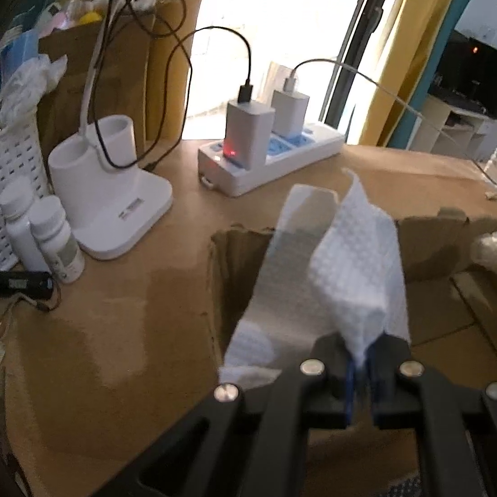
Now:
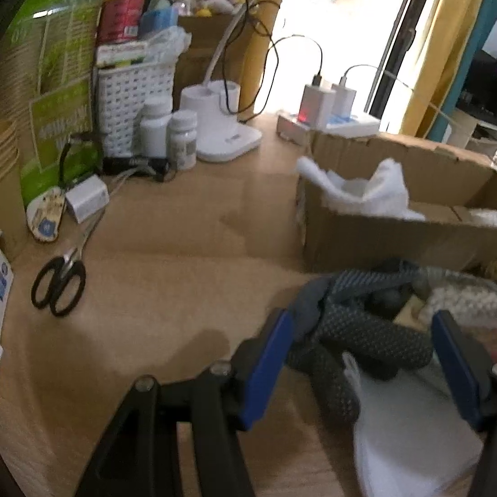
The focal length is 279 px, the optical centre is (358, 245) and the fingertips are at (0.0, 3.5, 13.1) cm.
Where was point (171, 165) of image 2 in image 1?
[54, 280]
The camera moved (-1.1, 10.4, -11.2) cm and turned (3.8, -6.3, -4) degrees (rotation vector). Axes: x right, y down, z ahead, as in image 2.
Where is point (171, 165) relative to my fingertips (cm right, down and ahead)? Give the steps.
Match in image 1: (54, 280)
Lens distortion: too large to triangulate
Depth ≈ 24.3 cm
Right of the camera ≈ -20.3 cm
Down from the camera ≈ -8.7 cm
From the fingertips = (right, down, depth) - fingertips = (-20.3, -8.7, 24.3) - (0.0, 3.5, 13.1) = (-20.3, -12.2, 11.2) cm
Between the fingers? no
